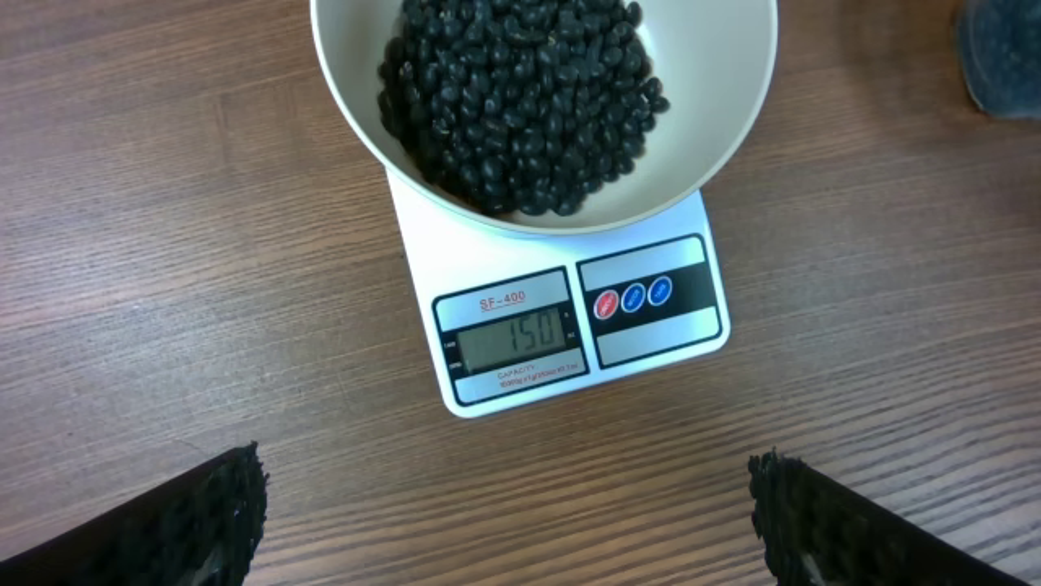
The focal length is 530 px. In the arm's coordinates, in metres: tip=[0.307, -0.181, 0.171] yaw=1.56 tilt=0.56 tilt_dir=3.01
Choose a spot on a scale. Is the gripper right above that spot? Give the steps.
Scale: at (561, 311)
Spot straight below the gripper: (494, 397)
Error right in the picture: about 0.033 m
Error up in the picture: about 0.042 m
Picture right, in the arm's axes = (cos(yaw), sin(yaw)) = (cos(1.56), sin(1.56)) = (0.011, 1.000)
Picture up, in the arm's axes = (-sin(yaw), cos(yaw)) = (-1.000, 0.011)
Move = error right * picture right + error up * picture up = 0.033 * (0.011, 1.000) + 0.042 * (-1.000, 0.011) = (-0.042, 0.033) m
Target = tip + move = (0.307, -0.181) + (-0.042, 0.033) = (0.265, -0.148) m
Distance to move = sqrt((-0.042)^2 + 0.033^2) = 0.053 m
Lined up (within 0.02 m)? 0.053 >= 0.02, so no
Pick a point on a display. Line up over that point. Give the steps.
Display: at (522, 336)
Spot straight below the gripper: (494, 397)
Error right in the picture: about 0.013 m
Error up in the picture: about 0.030 m
Picture right, in the arm's axes = (cos(yaw), sin(yaw)) = (cos(1.56), sin(1.56)) = (0.011, 1.000)
Picture up, in the arm's axes = (-sin(yaw), cos(yaw)) = (-1.000, 0.011)
Move = error right * picture right + error up * picture up = 0.013 * (0.011, 1.000) + 0.030 * (-1.000, 0.011) = (-0.030, 0.013) m
Target = tip + move = (0.307, -0.181) + (-0.030, 0.013) = (0.277, -0.168) m
Distance to move = sqrt((-0.030)^2 + 0.013^2) = 0.033 m
Already lined up (within 0.02 m)? 0.033 >= 0.02, so no
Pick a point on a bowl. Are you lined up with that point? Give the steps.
Bowl: at (709, 38)
Spot straight below the gripper: (494, 397)
Error right in the picture: about 0.088 m
Error up in the picture: about 0.158 m
Picture right, in the arm's axes = (cos(yaw), sin(yaw)) = (cos(1.56), sin(1.56)) = (0.011, 1.000)
Picture up, in the arm's axes = (-sin(yaw), cos(yaw)) = (-1.000, 0.011)
Move = error right * picture right + error up * picture up = 0.088 * (0.011, 1.000) + 0.158 * (-1.000, 0.011) = (-0.157, 0.090) m
Target = tip + move = (0.307, -0.181) + (-0.157, 0.090) = (0.150, -0.091) m
Distance to move = sqrt((-0.157)^2 + 0.090^2) = 0.181 m
Lined up (within 0.02 m)? 0.181 >= 0.02, so no
